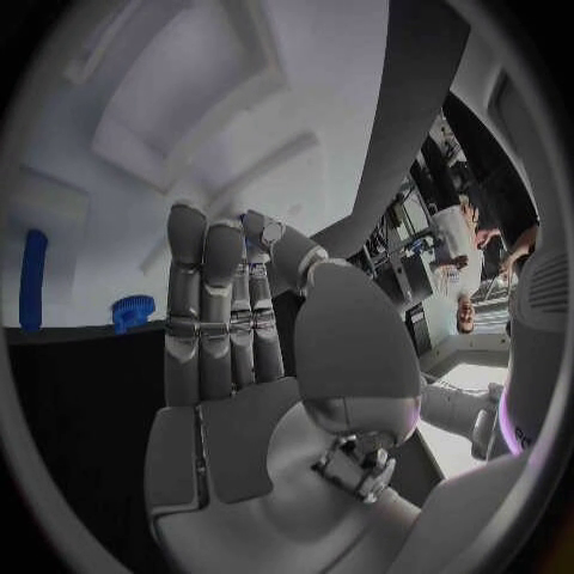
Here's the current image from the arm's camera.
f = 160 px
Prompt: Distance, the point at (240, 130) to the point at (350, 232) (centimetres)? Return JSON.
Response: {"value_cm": 32.0}

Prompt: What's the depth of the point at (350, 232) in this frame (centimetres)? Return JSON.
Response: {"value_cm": 33.5}

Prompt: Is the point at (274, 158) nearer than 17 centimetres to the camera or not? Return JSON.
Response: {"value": true}

